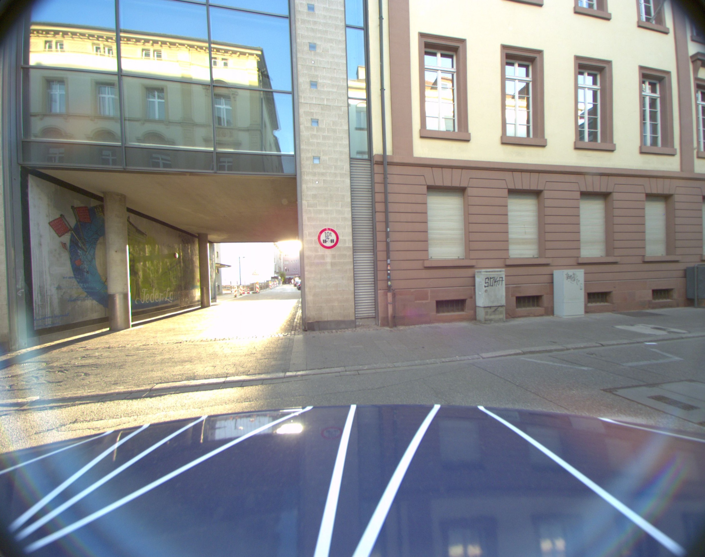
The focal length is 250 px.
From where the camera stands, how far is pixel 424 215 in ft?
23.0

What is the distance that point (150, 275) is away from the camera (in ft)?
33.8

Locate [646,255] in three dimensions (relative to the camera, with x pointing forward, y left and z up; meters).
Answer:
(8.84, -10.45, 0.91)

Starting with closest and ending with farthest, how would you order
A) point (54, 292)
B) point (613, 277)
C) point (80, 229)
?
1. point (54, 292)
2. point (80, 229)
3. point (613, 277)

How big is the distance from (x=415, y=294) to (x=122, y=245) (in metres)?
9.06

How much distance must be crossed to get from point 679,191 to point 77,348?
19.2 m

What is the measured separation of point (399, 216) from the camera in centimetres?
687

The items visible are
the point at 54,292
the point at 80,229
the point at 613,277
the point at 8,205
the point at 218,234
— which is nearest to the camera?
the point at 8,205

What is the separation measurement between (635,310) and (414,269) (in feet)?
26.5

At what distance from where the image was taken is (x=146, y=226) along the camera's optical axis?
10142mm

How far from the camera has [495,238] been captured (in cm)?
746

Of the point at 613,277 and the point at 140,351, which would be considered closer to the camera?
the point at 140,351

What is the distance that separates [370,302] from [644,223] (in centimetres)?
993

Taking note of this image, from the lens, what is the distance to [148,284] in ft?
33.1

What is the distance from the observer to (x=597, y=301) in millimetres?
8359

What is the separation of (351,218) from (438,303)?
11.2 feet

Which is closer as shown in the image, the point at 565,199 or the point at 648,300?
the point at 565,199

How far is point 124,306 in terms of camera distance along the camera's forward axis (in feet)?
25.1

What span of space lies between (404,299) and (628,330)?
593 centimetres

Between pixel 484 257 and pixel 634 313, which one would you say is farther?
pixel 634 313

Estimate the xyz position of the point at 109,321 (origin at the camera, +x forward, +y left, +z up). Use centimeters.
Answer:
(744, 734, -119)

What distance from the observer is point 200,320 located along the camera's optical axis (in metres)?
10.1

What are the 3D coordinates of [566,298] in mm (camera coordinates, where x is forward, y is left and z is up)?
(7513, -6440, -534)
